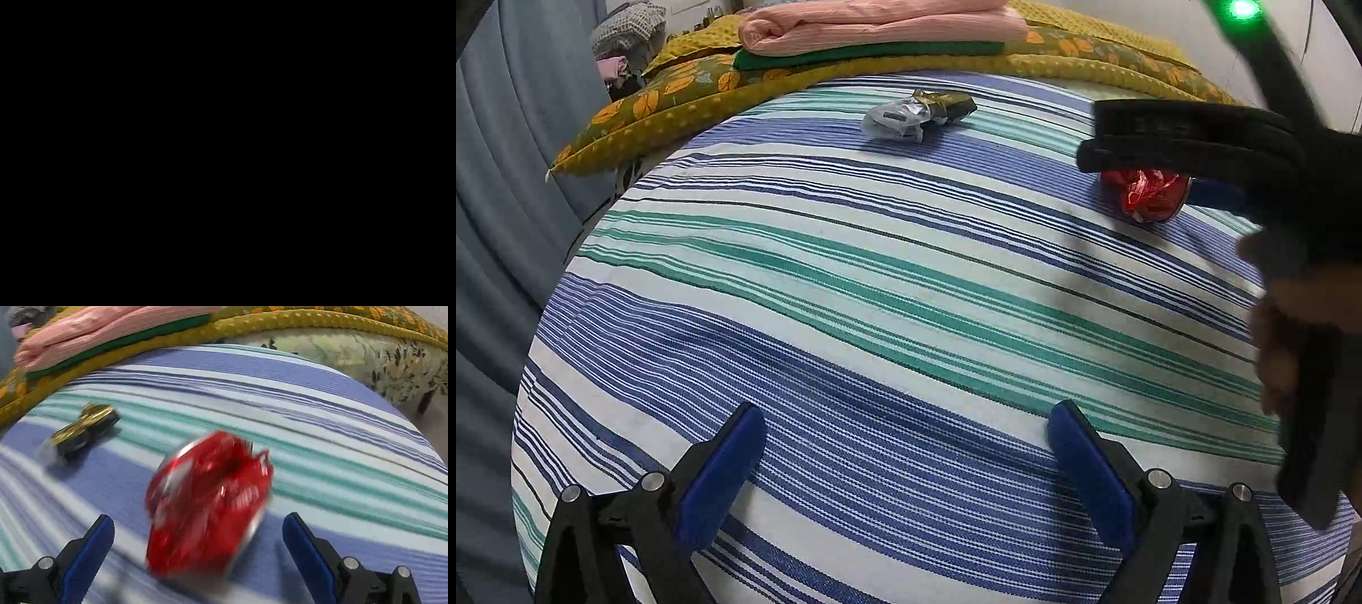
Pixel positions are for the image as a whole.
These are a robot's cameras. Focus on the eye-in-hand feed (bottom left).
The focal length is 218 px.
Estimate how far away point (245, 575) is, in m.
0.12
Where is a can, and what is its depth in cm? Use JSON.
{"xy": [209, 506], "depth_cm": 9.5}
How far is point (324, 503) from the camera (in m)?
0.13
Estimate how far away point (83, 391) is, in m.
0.27
